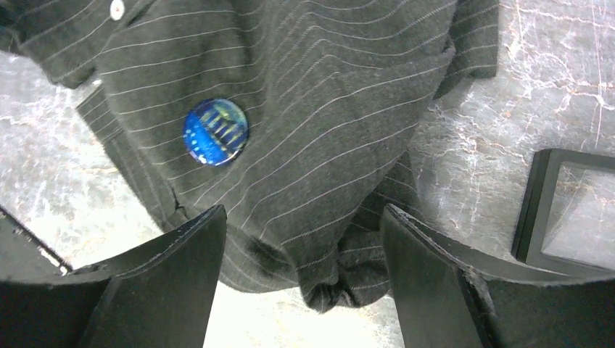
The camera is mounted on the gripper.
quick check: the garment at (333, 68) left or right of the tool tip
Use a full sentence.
The side of the gripper that the garment is on is the right.

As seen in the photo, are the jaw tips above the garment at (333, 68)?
No.

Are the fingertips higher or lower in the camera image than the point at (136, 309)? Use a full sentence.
In the camera image, the fingertips appear higher than the point at (136, 309).

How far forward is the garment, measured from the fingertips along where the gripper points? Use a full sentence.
The remaining forward travel before the fingers are even with the garment is 5.3 centimetres.

